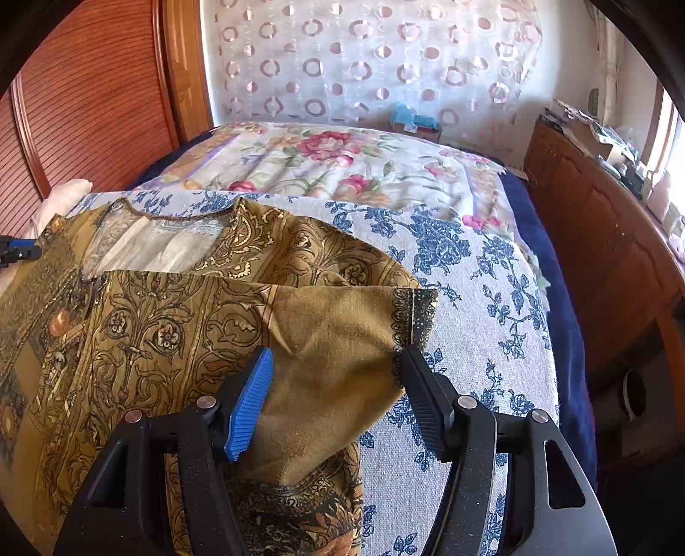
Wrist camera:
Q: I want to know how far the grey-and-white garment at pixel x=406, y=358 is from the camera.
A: Not visible
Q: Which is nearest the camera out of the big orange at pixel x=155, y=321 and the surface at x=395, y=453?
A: Not in frame
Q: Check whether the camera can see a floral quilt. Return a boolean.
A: True
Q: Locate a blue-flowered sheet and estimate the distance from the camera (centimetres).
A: x=471, y=300, 14.7 cm
